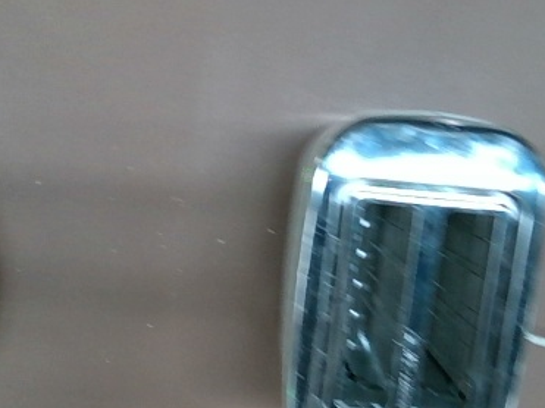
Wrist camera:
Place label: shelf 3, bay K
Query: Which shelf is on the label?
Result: Shelf 3
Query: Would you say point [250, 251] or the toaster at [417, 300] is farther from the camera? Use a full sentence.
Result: Of point [250, 251] and the toaster at [417, 300], the one sitting further away is point [250, 251].
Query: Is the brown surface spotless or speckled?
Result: Speckled with small bits
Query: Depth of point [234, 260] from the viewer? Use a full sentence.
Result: Measured from the camera, point [234, 260] is 539 mm away.
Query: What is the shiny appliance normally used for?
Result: Toasting bread
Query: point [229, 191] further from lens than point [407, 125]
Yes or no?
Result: Yes.
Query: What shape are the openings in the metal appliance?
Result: They are long, narrow rectangles.
